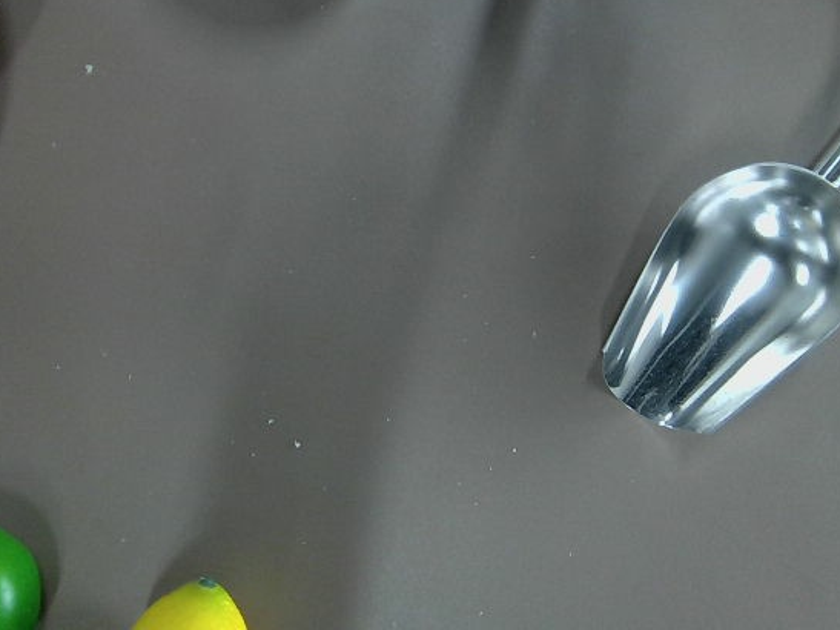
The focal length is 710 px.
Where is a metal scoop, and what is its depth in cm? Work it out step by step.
Pixel: (756, 269)
Endpoints: (716, 180), (838, 324)
Apparent span = √((838 - 716)² + (324 - 180)²) = 189 px
Real span ≈ 9.4 cm
Depth = focal length · real span / apparent span = 710 · 9.4 / 189 = 35.3 cm
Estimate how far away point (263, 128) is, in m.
0.407
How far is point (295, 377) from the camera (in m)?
0.391
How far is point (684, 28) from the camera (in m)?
0.408
